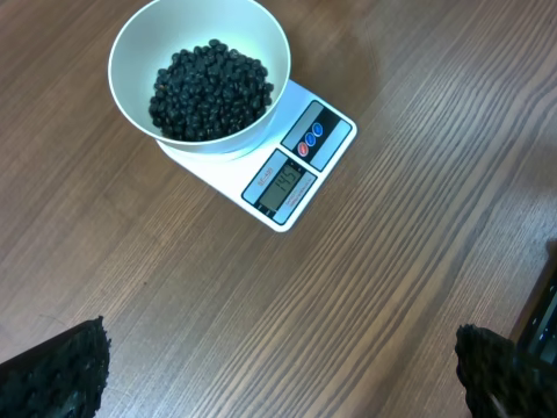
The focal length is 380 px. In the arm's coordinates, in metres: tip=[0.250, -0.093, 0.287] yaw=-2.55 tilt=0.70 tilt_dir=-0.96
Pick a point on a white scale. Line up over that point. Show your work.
White scale: pixel (270, 179)
Going straight down, the gripper lands at: (296, 314)
Error right in the picture ~ -0.028 m
Error up in the picture ~ 0.139 m
Picture right, in the arm's axes = (cos(yaw), sin(yaw)) = (cos(-2.55), sin(-2.55)) = (-0.830, -0.558)
Picture up, in the arm's axes = (-sin(yaw), cos(yaw)) = (0.558, -0.830)
Move = error right * picture right + error up * picture up = -0.028 * (-0.830, -0.558) + 0.139 * (0.558, -0.830) = (0.101, -0.100) m
New position = tip + move = (0.250, -0.093) + (0.101, -0.100) = (0.351, -0.193) m
Distance to move = sqrt(0.101**2 + (-0.100)**2) = 0.142 m
Lined up before the move (within 0.02 m)? 0.142 >= 0.02, so no
